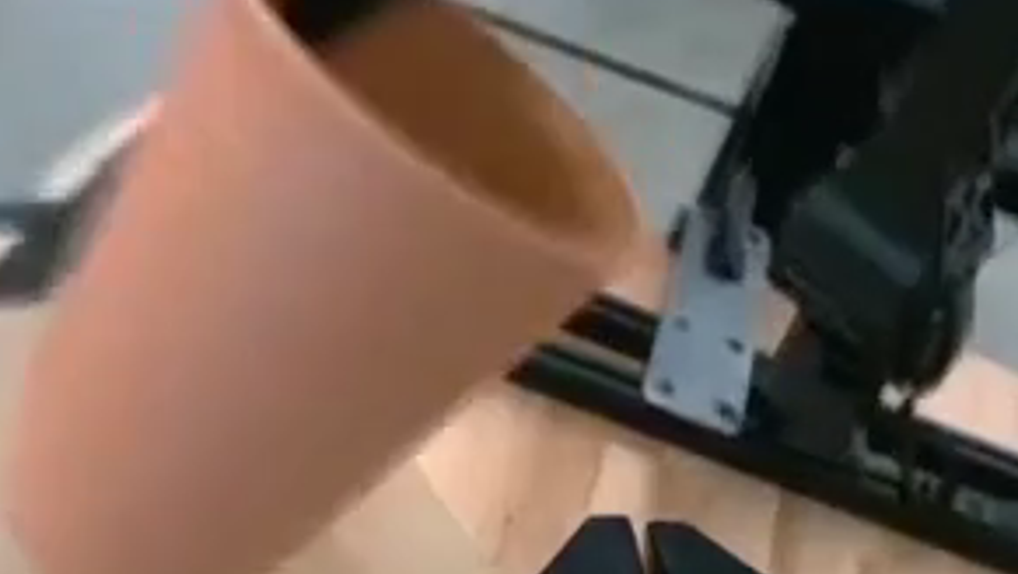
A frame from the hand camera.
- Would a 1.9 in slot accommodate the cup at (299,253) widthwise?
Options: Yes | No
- No
